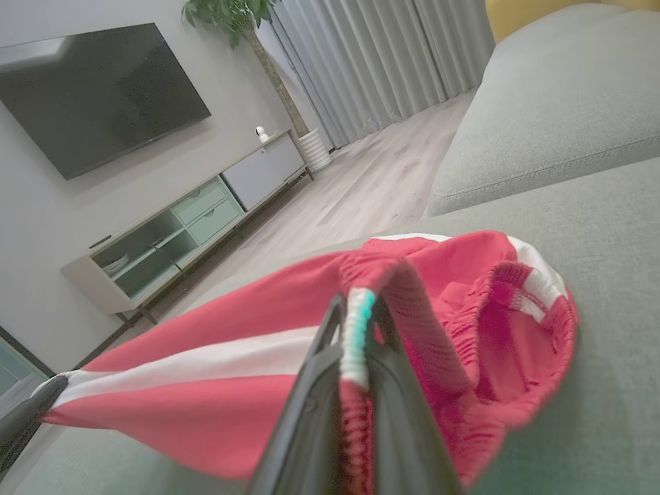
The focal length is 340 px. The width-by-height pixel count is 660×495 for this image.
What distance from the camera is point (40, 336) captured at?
1.790 m

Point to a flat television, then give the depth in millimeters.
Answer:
(89,93), 2106 millimeters

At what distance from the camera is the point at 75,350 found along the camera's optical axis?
1890mm

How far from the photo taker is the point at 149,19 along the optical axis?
2.577 metres

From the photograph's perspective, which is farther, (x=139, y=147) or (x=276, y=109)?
(x=276, y=109)

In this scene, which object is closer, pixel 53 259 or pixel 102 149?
pixel 53 259

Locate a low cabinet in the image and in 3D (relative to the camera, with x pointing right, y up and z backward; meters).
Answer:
(188, 219), at (-0.878, 0.170, -2.202)

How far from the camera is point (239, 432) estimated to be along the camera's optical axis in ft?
0.525

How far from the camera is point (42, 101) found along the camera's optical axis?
1921 mm

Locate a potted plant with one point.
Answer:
(227, 10)

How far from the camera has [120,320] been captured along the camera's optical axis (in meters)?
2.081

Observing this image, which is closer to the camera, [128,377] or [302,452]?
[302,452]

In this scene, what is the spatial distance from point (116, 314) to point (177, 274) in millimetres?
426

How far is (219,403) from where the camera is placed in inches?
6.59

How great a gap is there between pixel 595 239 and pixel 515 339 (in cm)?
11.9

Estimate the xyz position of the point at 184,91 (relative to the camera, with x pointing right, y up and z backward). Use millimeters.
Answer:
(-1045, 1121, -2601)

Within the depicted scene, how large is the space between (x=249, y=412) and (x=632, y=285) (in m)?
0.222

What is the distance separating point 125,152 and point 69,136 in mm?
286

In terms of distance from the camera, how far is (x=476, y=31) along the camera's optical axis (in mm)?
2967

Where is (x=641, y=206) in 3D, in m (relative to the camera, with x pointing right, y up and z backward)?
(0.233, 0.031, -0.235)
